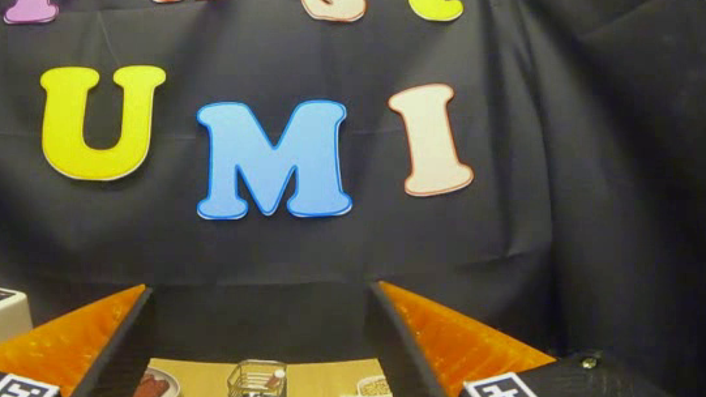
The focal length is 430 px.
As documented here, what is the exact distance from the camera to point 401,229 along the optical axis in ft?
2.88

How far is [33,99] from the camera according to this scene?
0.78 m

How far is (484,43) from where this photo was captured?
3.176ft

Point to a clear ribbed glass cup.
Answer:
[256, 395]

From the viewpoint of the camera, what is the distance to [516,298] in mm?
853

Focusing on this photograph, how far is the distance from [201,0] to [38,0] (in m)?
0.48

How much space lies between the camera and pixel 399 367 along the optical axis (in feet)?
0.42

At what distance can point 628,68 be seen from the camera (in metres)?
0.63

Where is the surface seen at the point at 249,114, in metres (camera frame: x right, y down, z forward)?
(-0.217, -0.203, 0.871)

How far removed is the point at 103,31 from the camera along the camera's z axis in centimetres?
83.7

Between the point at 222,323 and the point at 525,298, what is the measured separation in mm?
629

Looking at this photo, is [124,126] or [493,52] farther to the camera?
[493,52]

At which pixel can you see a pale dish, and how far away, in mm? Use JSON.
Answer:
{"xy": [373, 395], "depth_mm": 611}

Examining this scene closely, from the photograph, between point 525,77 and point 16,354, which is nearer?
point 16,354

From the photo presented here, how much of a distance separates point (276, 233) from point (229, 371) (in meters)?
0.33

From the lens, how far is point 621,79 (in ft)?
2.15

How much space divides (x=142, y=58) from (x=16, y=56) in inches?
14.63

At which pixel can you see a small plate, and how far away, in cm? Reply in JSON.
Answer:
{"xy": [153, 392], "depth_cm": 54.1}

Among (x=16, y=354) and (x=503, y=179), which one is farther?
(x=503, y=179)

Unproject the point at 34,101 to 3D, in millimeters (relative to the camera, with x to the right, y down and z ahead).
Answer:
(-747, -236, 782)
